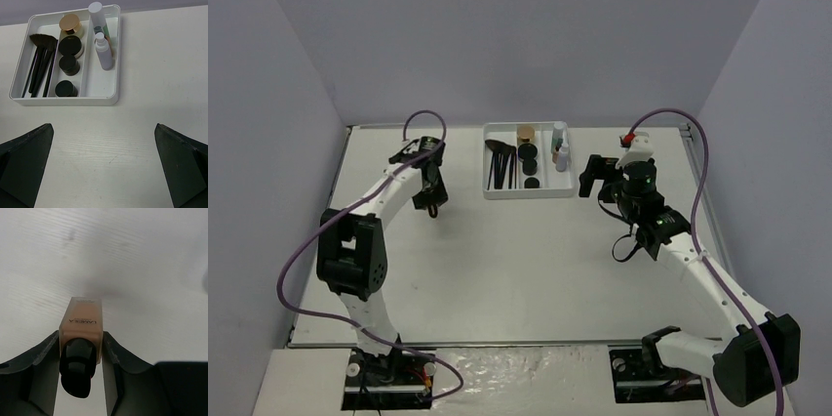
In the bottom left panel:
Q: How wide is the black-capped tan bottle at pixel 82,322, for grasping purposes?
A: 2.9 centimeters
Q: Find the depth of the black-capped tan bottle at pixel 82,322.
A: 12.5 centimeters
